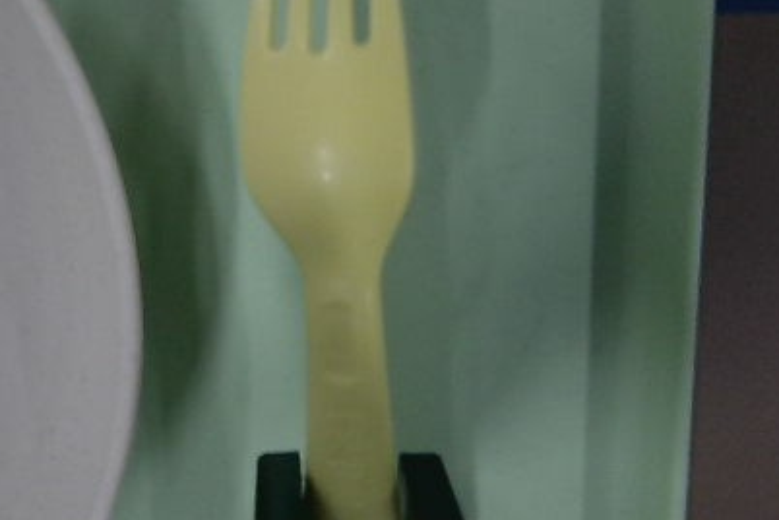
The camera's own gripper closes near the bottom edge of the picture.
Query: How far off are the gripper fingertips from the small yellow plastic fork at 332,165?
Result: 6 cm
